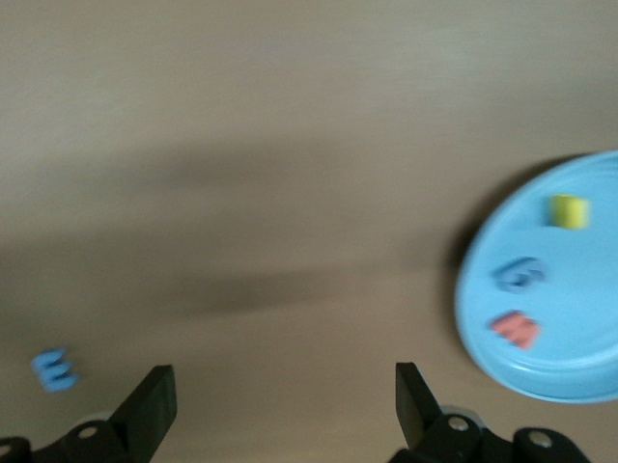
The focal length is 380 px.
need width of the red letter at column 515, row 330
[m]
about 0.024 metres

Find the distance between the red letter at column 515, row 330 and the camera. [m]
about 0.294 metres

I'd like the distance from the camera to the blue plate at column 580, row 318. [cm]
about 29.4 centimetres

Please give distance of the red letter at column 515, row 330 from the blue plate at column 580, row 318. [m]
about 0.053 metres

